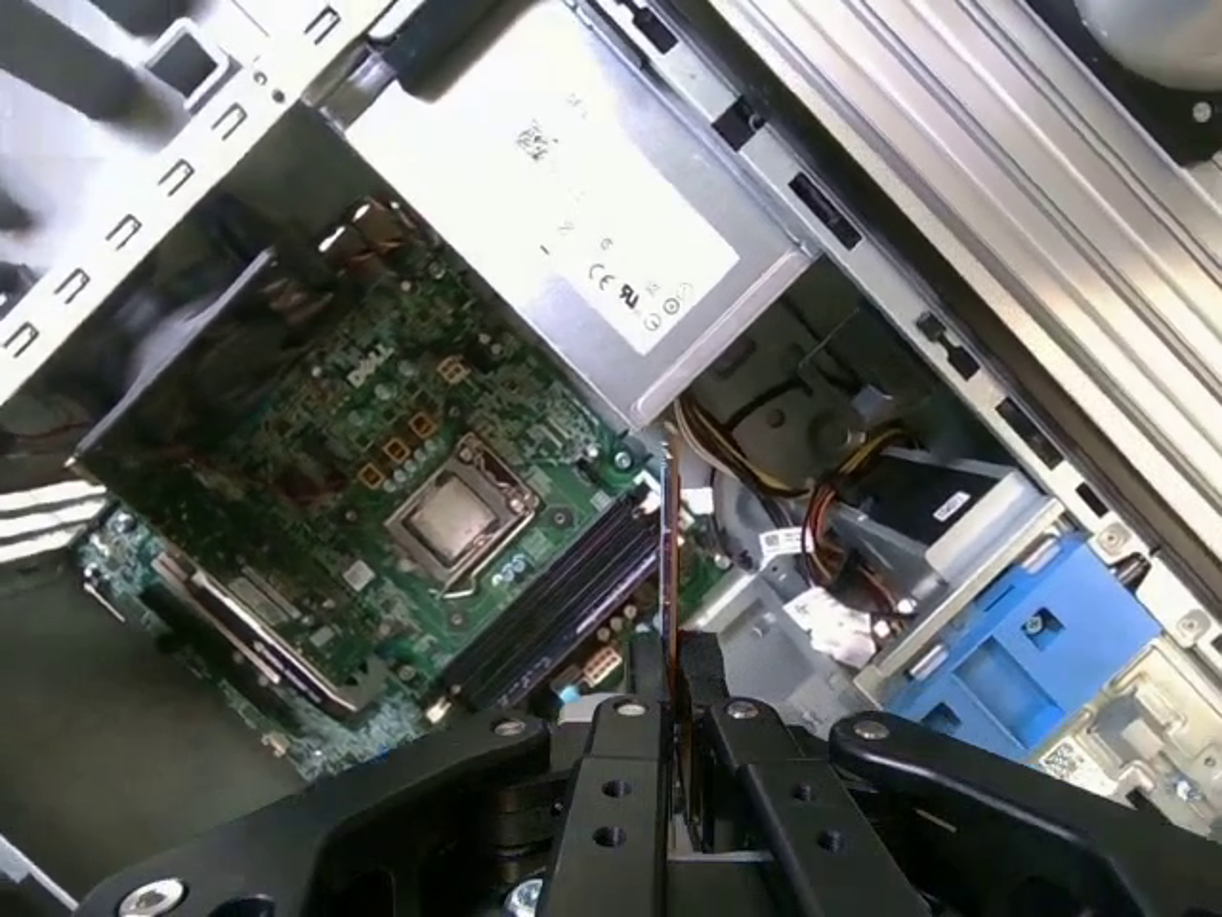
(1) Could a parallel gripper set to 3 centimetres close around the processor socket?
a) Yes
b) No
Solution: b) No
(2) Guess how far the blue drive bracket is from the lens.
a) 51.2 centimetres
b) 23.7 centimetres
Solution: b) 23.7 centimetres
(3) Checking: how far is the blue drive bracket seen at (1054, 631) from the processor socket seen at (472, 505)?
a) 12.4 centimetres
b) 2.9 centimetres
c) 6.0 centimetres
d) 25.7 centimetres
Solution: d) 25.7 centimetres
